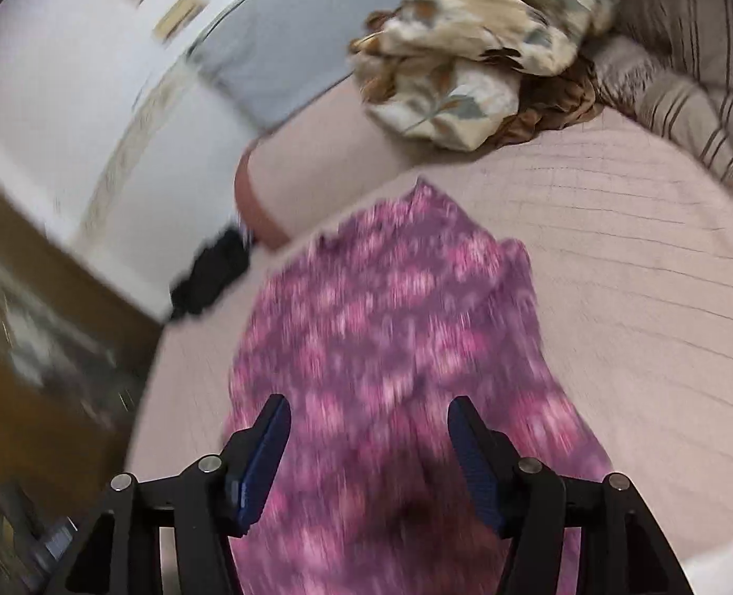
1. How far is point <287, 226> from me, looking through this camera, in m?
0.719 m or so.
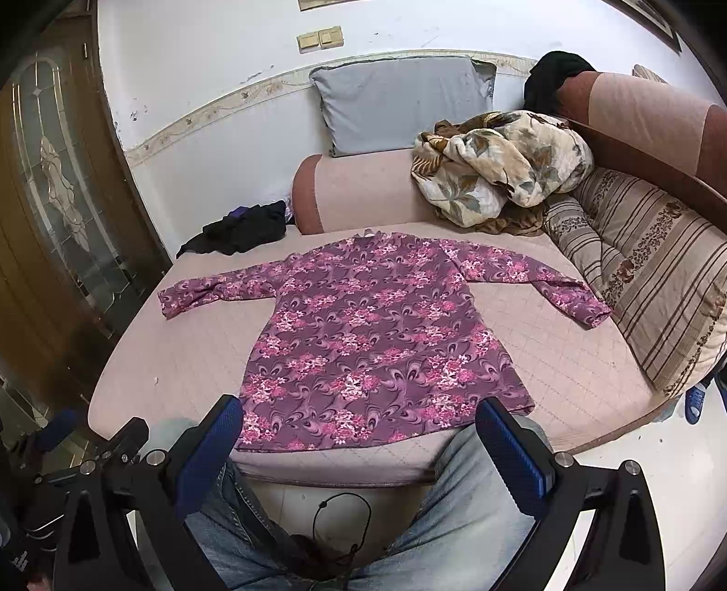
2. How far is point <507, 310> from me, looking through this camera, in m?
0.501 m or so.
